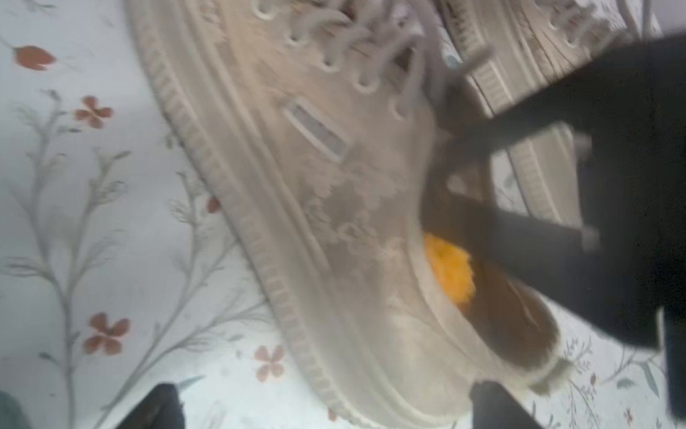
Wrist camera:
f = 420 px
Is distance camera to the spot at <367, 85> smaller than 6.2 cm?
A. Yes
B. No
B. No
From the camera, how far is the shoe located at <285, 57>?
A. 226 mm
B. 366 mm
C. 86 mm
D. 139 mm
D. 139 mm
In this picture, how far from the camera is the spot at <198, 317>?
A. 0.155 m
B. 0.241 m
A. 0.155 m
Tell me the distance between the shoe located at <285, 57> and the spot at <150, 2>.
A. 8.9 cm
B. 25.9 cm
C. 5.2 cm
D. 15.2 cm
C. 5.2 cm
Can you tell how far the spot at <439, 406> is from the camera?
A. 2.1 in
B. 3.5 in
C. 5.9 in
C. 5.9 in
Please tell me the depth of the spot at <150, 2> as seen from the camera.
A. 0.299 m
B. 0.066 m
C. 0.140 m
C. 0.140 m
